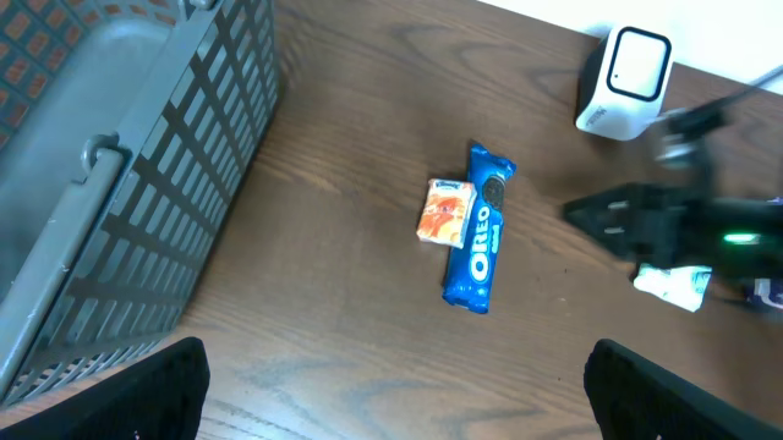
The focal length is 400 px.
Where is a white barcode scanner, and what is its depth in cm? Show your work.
Pixel: (624, 78)
Opposite edges: (581, 72), (664, 93)
Size in pixels = √((664 - 581)² + (93 - 72)²) = 86 px
Real size ≈ 10.6 cm
Distance from the camera = focal length × real size / size in pixels = 400 × 10.6 / 86 = 49.3 cm
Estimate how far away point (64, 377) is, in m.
0.234
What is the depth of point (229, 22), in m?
0.265
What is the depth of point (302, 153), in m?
0.484
